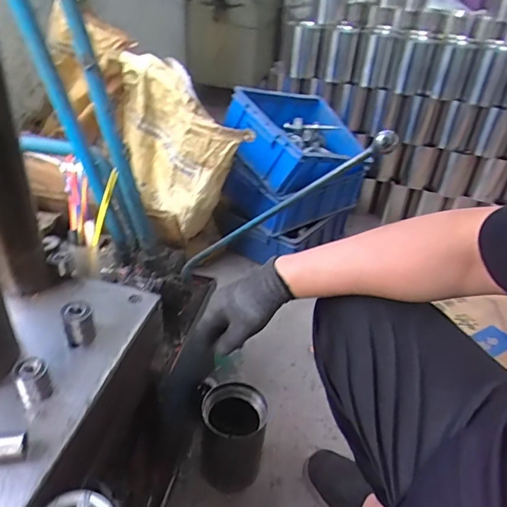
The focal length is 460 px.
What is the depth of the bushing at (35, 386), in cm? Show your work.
Edges: (25, 358), (40, 402)
True size ≈ 5.0 cm
Size in the image = √((40 − 25)² + (402 − 358)²) = 46 px
Depth = focal length × true size ÷ size in the image = 460 × 5.0 ÷ 46 = 50.0 cm
